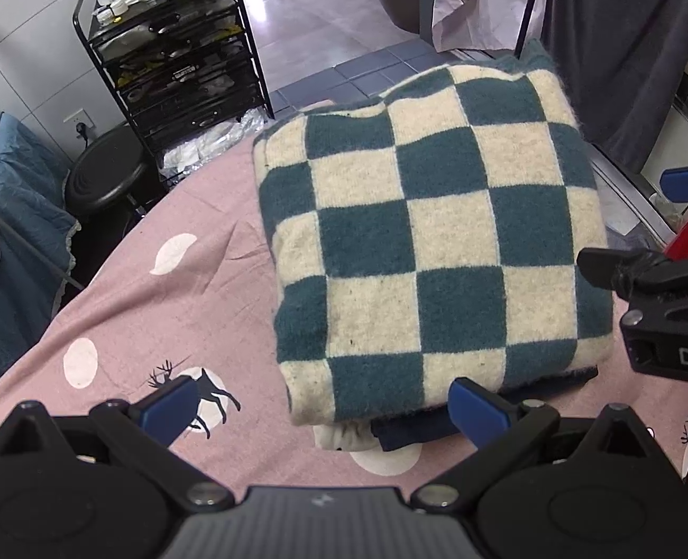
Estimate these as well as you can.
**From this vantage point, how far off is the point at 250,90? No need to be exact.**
97cm

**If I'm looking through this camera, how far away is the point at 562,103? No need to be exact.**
23cm

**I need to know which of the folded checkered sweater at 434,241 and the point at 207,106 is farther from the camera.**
the point at 207,106

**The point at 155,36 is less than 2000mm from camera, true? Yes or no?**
yes

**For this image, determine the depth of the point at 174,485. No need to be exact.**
6cm

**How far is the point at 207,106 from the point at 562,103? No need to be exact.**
97cm

